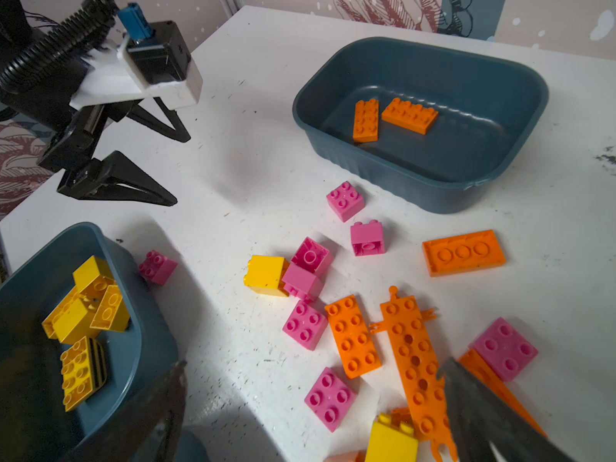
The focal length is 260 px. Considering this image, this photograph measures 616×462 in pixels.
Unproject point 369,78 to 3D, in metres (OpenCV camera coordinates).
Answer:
(0.090, -0.207, 0.372)

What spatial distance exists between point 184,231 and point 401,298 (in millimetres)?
297

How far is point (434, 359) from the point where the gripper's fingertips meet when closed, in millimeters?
155

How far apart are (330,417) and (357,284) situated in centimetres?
11.0

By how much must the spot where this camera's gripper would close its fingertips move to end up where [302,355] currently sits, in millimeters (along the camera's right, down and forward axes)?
(-7, 64, 159)

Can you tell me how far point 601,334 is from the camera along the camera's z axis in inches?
7.69

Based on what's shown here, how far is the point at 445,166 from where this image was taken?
0.963 ft

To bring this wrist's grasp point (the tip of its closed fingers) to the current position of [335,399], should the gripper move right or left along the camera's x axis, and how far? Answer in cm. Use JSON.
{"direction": "right", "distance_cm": 2.0}

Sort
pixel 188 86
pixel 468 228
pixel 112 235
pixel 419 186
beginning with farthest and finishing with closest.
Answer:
pixel 112 235
pixel 468 228
pixel 419 186
pixel 188 86

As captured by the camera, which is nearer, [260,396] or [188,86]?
[188,86]

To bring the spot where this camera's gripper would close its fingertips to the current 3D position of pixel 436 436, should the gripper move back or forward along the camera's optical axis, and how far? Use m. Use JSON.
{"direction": "forward", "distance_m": 0.091}

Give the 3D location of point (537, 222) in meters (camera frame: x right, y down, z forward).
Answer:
(0.221, -0.008, 0.243)

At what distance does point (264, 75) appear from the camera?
49.1cm

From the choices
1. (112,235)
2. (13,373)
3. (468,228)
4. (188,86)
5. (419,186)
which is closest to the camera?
(188,86)

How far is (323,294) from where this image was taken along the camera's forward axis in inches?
10.77

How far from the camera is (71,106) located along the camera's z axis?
20.7cm

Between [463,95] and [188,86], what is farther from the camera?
[463,95]

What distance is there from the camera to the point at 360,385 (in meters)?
0.23

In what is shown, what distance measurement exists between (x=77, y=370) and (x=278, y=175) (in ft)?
1.02

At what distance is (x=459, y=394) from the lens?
8.3 cm

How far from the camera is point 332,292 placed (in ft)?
0.89

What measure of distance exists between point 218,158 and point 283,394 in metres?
0.33

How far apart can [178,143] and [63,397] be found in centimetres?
36.4

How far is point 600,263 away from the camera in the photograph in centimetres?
21.5

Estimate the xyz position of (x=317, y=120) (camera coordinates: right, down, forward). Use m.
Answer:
(0.014, -0.144, 0.358)

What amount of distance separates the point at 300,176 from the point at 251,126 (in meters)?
0.15

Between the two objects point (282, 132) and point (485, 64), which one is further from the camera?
point (282, 132)
